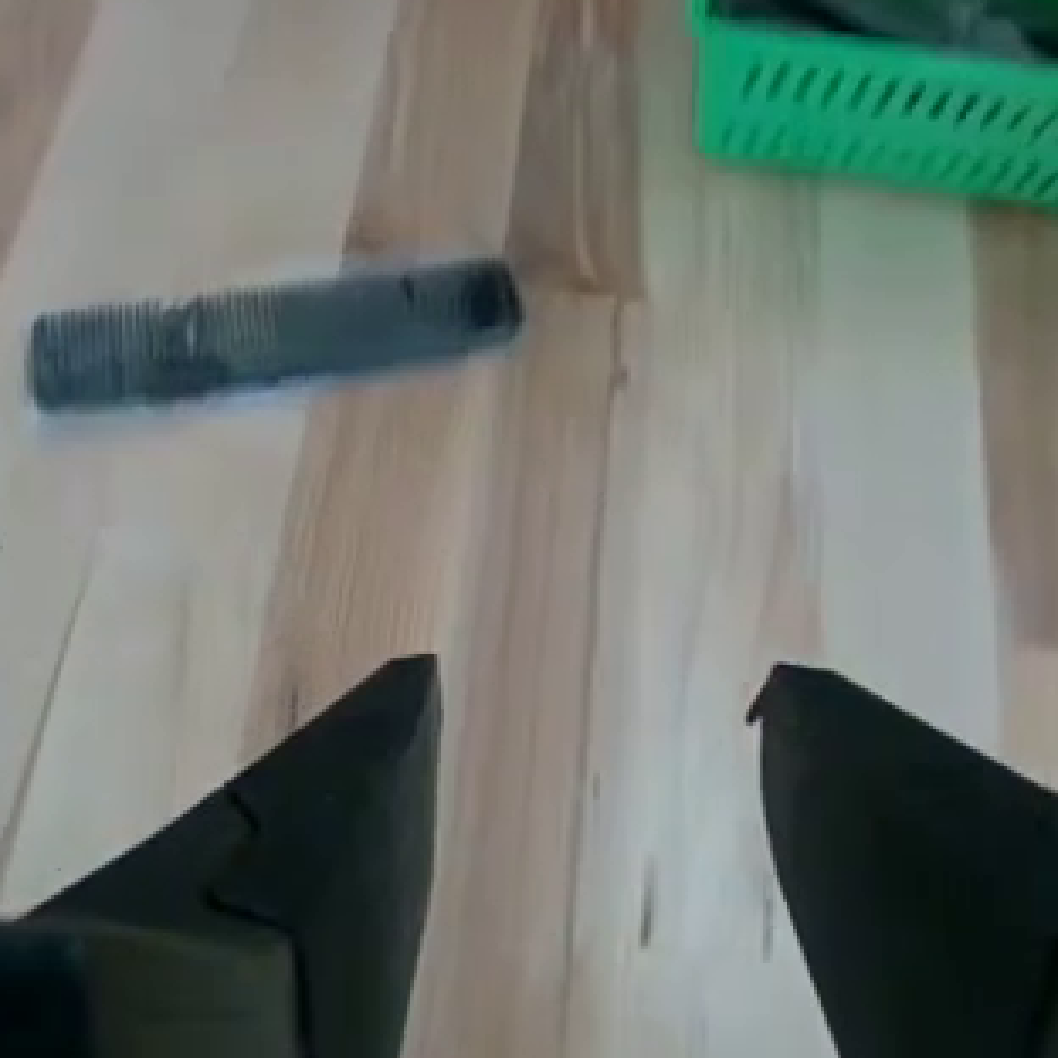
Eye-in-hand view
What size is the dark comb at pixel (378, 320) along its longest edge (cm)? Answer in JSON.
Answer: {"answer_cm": 12.7}
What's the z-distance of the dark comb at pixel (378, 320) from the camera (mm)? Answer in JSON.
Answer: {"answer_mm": 291}
